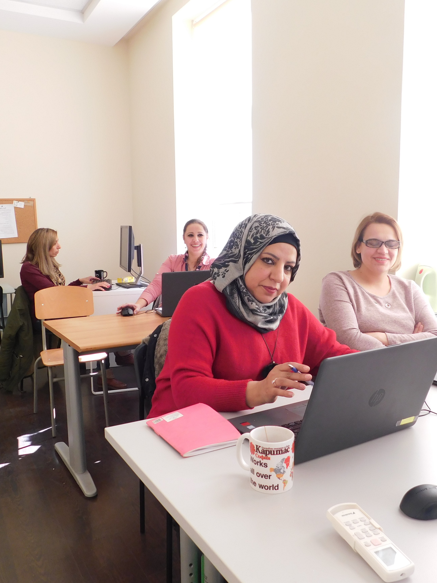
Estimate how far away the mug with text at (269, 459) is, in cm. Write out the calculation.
Edges: (265, 426), (265, 493)
Real size ≈ 12.6 cm
Apparent size = 493 − 426 = 67 px
Focal length ≈ 490 px
Depth = focal length × real size ÷ apparent size = 490 × 12.6 ÷ 67 = 92.1 cm
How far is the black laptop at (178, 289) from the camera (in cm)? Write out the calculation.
Edges: (161, 276), (210, 276)
Real size ≈ 27.1 cm
Apparent size = 210 − 161 = 49 px
Depth = focal length × real size ÷ apparent size = 490 × 27.1 ÷ 49 = 271.0 cm
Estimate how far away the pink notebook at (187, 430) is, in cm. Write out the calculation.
Edges: (146, 421), (240, 435)
Real size ≈ 22.5 cm
Apparent size = √((240 − 146)² + (435 − 421)²) = 95 px
Depth = focal length × real size ÷ apparent size = 490 × 22.5 ÷ 95 = 116.1 cm
